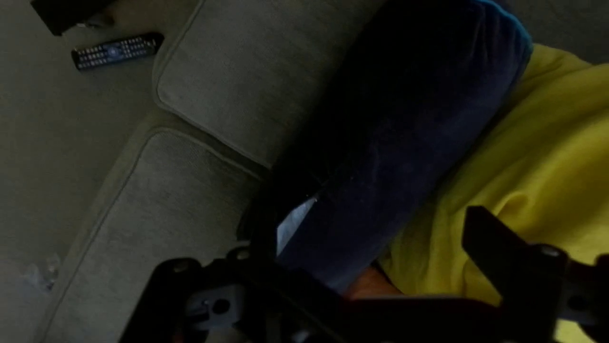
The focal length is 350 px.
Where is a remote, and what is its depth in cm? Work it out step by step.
Position in the image: (116, 50)
Endpoints: (116, 39), (121, 62)
Apparent size = sqrt((121 - 116)**2 + (62 - 39)**2) = 24 px
Real size ~ 5.5 cm
Distance from the camera = focal length * real size / apparent size = 350 * 5.5 / 24 = 80.2 cm
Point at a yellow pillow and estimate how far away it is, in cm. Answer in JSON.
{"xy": [546, 157], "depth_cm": 34.1}
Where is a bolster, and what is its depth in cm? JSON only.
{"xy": [389, 137], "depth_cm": 37.6}
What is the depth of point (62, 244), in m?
1.027
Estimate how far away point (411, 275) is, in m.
0.472
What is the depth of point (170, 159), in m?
0.498
